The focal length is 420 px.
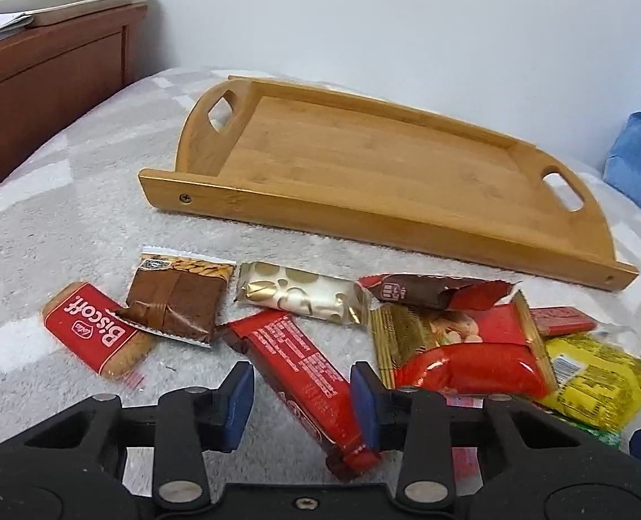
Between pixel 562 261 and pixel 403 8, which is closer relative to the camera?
pixel 562 261

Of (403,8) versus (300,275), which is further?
(403,8)

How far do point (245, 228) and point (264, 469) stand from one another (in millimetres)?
152

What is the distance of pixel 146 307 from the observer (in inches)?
7.16

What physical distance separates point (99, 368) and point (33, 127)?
13.97 inches

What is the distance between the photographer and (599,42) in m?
0.564

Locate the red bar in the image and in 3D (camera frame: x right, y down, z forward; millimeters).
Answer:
[308,382], at (-5, 52, 172)

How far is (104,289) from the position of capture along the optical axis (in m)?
0.207

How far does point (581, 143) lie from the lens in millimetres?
693

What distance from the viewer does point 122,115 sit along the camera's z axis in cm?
40.8

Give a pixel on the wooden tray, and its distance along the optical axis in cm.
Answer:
(420, 179), 34.2 cm

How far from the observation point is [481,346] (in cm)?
17.8

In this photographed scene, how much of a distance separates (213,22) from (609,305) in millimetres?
689

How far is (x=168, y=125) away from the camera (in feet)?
1.258

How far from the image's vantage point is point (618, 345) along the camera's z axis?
21.6 centimetres

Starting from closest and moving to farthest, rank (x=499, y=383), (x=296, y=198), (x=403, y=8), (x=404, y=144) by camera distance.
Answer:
(x=499, y=383) → (x=296, y=198) → (x=404, y=144) → (x=403, y=8)

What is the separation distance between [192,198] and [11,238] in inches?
5.32

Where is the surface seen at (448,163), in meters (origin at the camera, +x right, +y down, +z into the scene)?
(0.124, -0.093, 0.385)

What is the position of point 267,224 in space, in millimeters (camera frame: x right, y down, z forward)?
(-33, -23, 263)
